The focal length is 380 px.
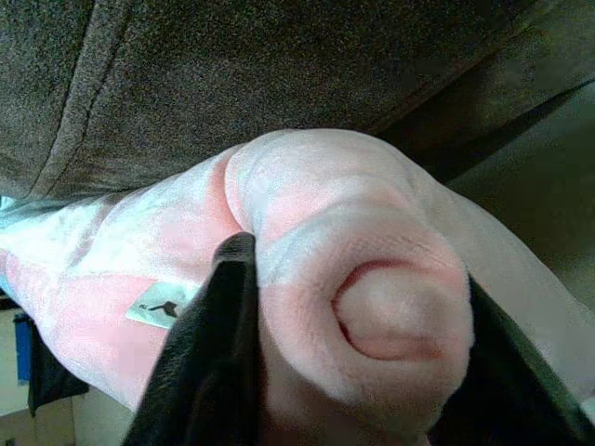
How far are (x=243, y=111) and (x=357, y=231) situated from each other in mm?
90

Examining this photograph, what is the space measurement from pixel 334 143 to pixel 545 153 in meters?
0.307

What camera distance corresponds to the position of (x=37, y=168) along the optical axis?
0.145m

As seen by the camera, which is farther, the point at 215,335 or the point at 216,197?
the point at 216,197

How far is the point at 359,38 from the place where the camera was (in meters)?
0.116

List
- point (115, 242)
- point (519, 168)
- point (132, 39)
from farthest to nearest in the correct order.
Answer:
point (519, 168) > point (115, 242) > point (132, 39)

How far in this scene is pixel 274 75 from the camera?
121 millimetres

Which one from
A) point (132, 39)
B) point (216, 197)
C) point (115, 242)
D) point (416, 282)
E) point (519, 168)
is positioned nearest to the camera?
point (416, 282)

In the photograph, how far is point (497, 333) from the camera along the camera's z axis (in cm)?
6.0

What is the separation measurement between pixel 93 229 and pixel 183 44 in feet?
0.325

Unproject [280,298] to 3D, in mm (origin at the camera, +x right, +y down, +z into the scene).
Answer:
(-3, 13, 61)

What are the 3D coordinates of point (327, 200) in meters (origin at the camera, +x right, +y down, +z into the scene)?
(0.005, -0.003, 0.068)

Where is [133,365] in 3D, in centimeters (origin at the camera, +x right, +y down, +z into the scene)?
(-4.8, 4.2, 11.0)

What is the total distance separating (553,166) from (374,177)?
31.3cm

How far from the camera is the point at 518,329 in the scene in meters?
0.061

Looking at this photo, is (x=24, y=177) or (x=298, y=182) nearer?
(x=298, y=182)

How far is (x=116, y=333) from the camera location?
0.116 meters

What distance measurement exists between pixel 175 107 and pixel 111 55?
2.7 cm

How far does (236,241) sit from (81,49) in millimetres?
63

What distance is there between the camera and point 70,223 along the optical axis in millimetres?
176

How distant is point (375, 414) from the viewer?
0.057 meters

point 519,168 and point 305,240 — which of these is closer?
point 305,240

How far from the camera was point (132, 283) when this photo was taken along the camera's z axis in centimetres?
12.0
